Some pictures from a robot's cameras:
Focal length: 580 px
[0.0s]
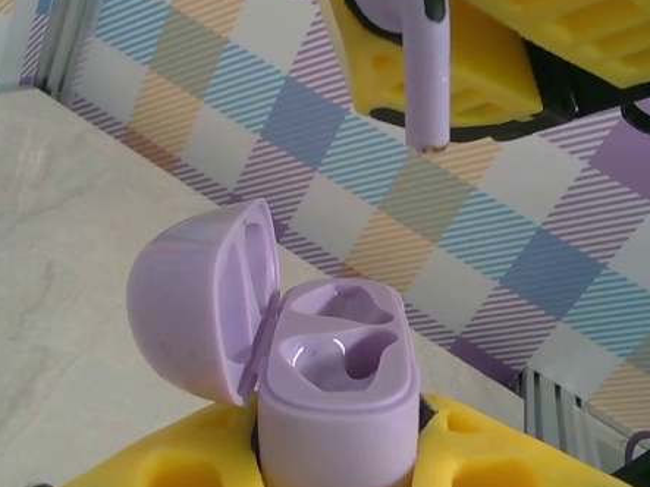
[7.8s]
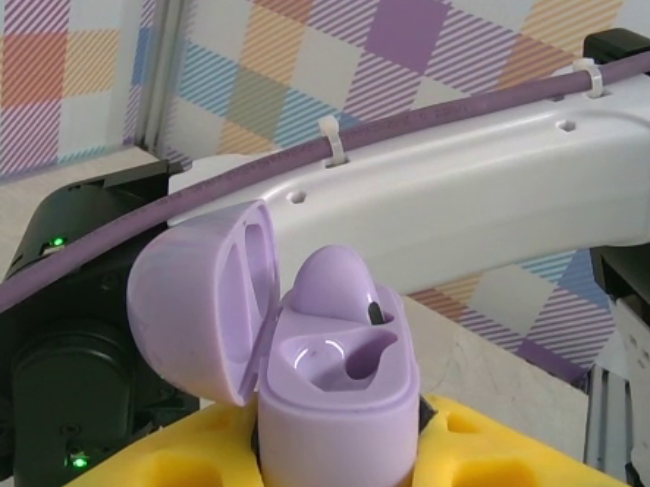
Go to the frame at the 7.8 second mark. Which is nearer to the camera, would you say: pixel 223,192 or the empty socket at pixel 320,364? The empty socket at pixel 320,364
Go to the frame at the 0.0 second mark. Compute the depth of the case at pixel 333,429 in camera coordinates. 0.062m
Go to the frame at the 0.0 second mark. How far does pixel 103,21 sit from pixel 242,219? 0.781m
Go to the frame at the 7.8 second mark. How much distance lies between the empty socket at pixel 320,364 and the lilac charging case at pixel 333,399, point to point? 0.012m
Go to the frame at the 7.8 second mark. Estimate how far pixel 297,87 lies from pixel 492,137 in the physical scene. 0.646m
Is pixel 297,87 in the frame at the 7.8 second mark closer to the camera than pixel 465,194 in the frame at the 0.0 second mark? No
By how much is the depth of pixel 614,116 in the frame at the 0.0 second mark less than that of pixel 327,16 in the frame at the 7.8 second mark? 0.145m
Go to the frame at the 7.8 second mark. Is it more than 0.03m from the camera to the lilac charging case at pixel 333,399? Yes
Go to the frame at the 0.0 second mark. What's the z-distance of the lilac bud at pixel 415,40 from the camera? 0.074m
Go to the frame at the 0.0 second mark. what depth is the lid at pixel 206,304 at 0.066m
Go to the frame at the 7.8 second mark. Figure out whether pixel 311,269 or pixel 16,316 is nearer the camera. Pixel 311,269
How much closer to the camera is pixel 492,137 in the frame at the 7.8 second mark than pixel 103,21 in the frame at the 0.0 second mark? 0.559m
